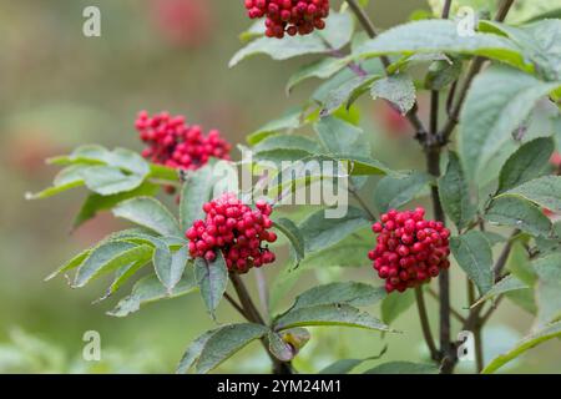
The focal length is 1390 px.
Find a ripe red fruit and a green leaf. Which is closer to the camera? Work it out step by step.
Ripe red fruit: pixel (178, 141), depth ≈ 80.3 cm
Green leaf: pixel (440, 43), depth ≈ 54.8 cm
Comparison: 54.8 < 80.3
Answer: green leaf
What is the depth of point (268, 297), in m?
0.741
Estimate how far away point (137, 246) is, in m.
0.616
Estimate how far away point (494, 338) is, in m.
0.913
